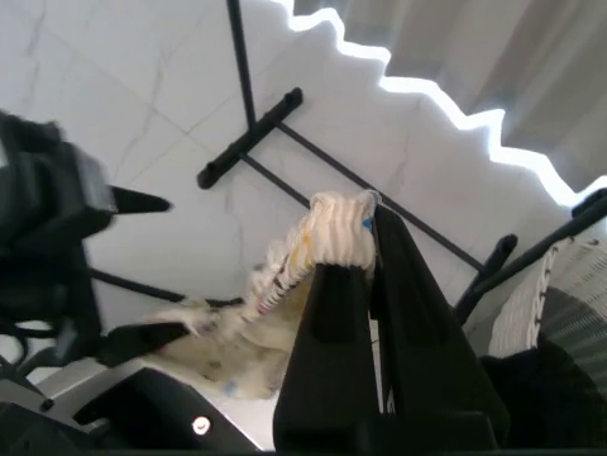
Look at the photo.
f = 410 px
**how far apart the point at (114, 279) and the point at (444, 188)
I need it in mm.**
Approx. 873 mm

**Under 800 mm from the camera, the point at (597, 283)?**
Yes

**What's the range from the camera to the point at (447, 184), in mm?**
Approx. 1120 mm

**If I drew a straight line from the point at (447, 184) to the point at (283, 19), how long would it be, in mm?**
Approx. 753 mm

